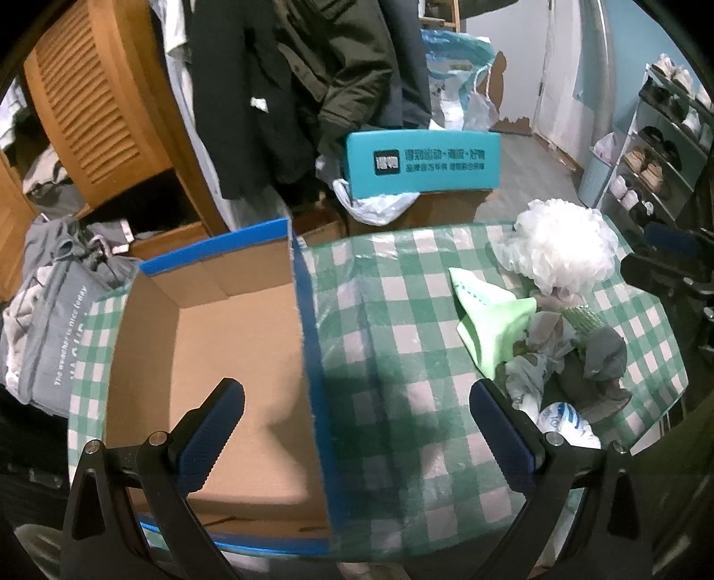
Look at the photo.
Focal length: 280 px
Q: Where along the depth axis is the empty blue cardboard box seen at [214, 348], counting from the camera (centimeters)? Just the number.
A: 32.4
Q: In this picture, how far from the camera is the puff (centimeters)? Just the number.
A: 25.5
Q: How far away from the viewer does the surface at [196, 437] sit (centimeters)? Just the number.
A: 6.5
